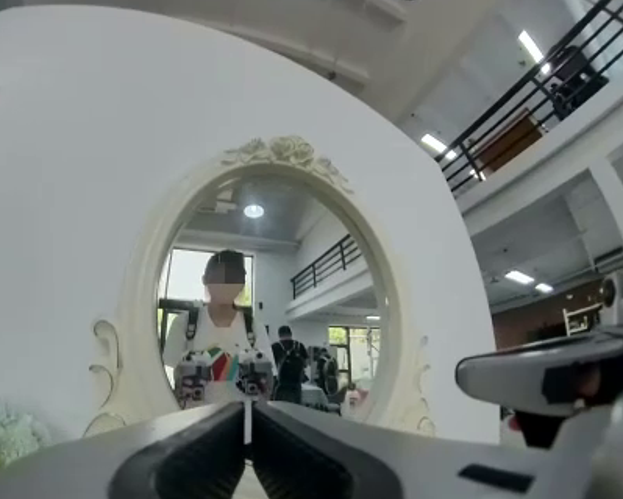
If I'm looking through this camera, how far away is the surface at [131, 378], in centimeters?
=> 21.5
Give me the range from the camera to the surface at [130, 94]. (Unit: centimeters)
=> 46.3
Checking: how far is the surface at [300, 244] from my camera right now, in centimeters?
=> 52.2
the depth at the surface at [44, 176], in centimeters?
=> 27.3
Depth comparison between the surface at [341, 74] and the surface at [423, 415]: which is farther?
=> surface at [341, 74]
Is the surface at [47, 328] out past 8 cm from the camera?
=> yes
